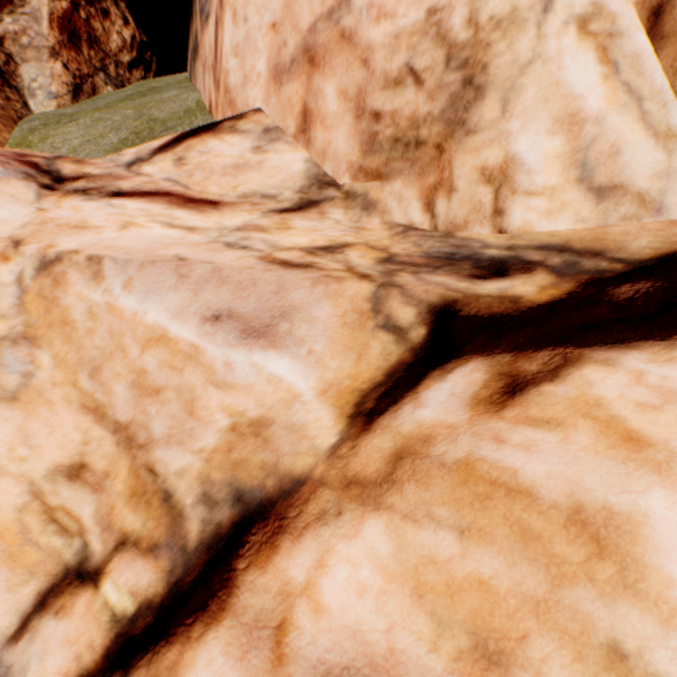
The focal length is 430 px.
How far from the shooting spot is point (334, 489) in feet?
8.03

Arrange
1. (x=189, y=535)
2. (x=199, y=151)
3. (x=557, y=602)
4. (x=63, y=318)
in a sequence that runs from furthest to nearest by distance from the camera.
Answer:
(x=199, y=151), (x=63, y=318), (x=189, y=535), (x=557, y=602)

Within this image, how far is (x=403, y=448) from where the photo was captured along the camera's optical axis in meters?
2.48

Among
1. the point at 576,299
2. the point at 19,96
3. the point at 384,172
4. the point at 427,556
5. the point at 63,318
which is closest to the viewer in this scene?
the point at 427,556

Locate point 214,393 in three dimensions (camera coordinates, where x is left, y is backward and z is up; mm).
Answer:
(1065, -3565, -475)

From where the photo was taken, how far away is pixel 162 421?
3.60 m

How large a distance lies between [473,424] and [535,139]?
2736mm

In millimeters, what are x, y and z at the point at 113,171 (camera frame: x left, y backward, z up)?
(3473, -6469, 2549)

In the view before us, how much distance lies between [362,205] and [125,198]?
10.5 feet

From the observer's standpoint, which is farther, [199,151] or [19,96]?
[19,96]

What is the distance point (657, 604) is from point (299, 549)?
60.7 inches

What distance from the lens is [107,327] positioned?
398cm

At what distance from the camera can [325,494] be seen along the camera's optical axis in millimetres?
2447

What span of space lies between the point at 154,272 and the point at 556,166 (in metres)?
3.69

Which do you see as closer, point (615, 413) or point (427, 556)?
point (427, 556)

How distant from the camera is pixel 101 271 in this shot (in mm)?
4175

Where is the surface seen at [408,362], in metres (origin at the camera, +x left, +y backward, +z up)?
(-0.50, -3.23, -0.19)

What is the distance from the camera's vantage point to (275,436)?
3004 mm

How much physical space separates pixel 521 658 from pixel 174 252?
412 cm

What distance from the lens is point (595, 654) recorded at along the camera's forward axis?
168cm

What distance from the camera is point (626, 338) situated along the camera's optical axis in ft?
8.92

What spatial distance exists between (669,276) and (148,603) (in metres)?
3.87

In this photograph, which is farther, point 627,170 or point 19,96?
point 19,96
